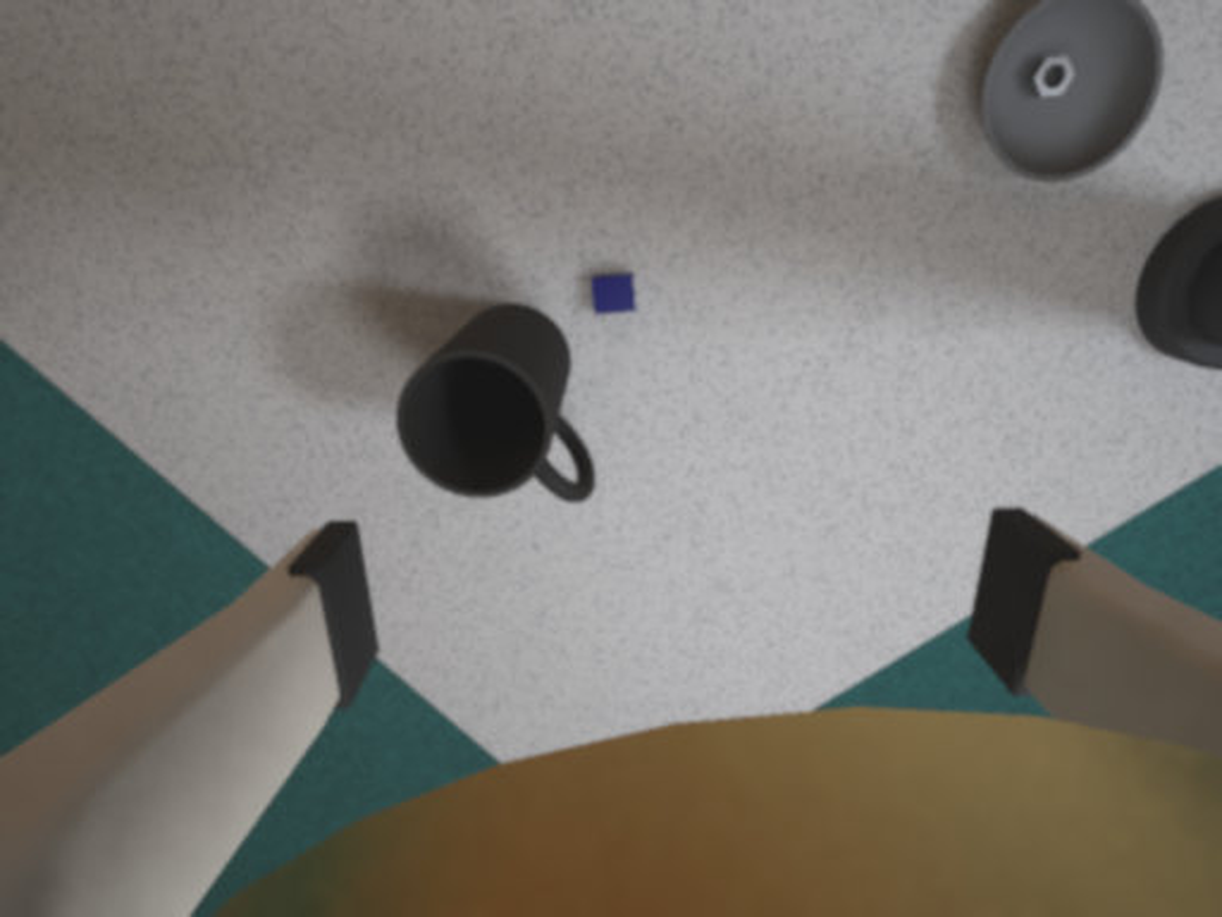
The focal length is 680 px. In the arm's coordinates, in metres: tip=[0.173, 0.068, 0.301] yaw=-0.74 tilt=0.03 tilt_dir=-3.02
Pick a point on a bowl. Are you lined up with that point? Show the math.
Bowl: at (1091, 96)
Going straight down, the gripper lands at: (636, 300)
Offset right in the image ≈ 0.222 m
Offset up in the image ≈ 0.095 m
Image right, in the arm's axes = (cos(yaw), sin(yaw)) = (cos(-0.74), sin(-0.74)) = (0.738, -0.674)
Image up, in the arm's axes = (-sin(yaw), cos(yaw)) = (0.674, 0.738)
Move = offset right × image right + offset up × image up = 0.222 × (0.738, -0.674) + 0.095 × (0.674, 0.738) = (0.228, -0.080) m
New position = tip + move = (0.173, 0.068) + (0.228, -0.080) = (0.401, -0.012) m
Distance to move = √(0.228² + (-0.080)²) = 0.242 m
Lined up (within 0.02 m)? 0.242 ≥ 0.02, so no
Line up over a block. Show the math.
Block: at (614, 292)
Going straight down, the gripper lands at: (636, 300)
Offset right in the image ≈ -0.012 m
Offset up in the image ≈ 0.007 m
Image right, in the arm's axes = (cos(yaw), sin(yaw)) = (cos(-0.74), sin(-0.74)) = (0.738, -0.674)
Image up, in the arm's axes = (-sin(yaw), cos(yaw)) = (0.674, 0.738)
Move = offset right × image right + offset up × image up = -0.012 × (0.738, -0.674) + 0.007 × (0.674, 0.738) = (-0.004, 0.013) m
New position = tip + move = (0.173, 0.068) + (-0.004, 0.013) = (0.169, 0.081) m
Distance to move = √((-0.004)² + 0.013²) = 0.014 m
Already lined up (within 0.02 m)? 0.014 < 0.02, so yes
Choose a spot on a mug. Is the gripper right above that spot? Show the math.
Mug: at (495, 409)
Going straight down, the gripper lands at: (636, 300)
Offset right in the image ≈ -0.083 m
Offset up in the image ≈ -0.059 m
Image right, in the arm's axes = (cos(yaw), sin(yaw)) = (cos(-0.74), sin(-0.74)) = (0.738, -0.674)
Image up, in the arm's axes = (-sin(yaw), cos(yaw)) = (0.674, 0.738)
Move = offset right × image right + offset up × image up = -0.083 × (0.738, -0.674) + (-0.059) × (0.674, 0.738) = (-0.101, 0.012) m
New position = tip + move = (0.173, 0.068) + (-0.101, 0.012) = (0.072, 0.080) m
Distance to move = √((-0.101)² + 0.012²) = 0.102 m
Lined up (within 0.02 m)? 0.102 ≥ 0.02, so no
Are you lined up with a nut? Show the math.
Nut: at (1060, 77)
Going straight down, the gripper lands at: (636, 300)
Offset right in the image ≈ 0.203 m
Offset up in the image ≈ 0.103 m
Image right, in the arm's axes = (cos(yaw), sin(yaw)) = (cos(-0.74), sin(-0.74)) = (0.738, -0.674)
Image up, in the arm's axes = (-sin(yaw), cos(yaw)) = (0.674, 0.738)
Move = offset right × image right + offset up × image up = 0.203 × (0.738, -0.674) + 0.103 × (0.674, 0.738) = (0.219, -0.061) m
New position = tip + move = (0.173, 0.068) + (0.219, -0.061) = (0.392, 0.007) m
Distance to move = √(0.219² + (-0.061)²) = 0.227 m
Lined up (within 0.02 m)? 0.227 ≥ 0.02, so no
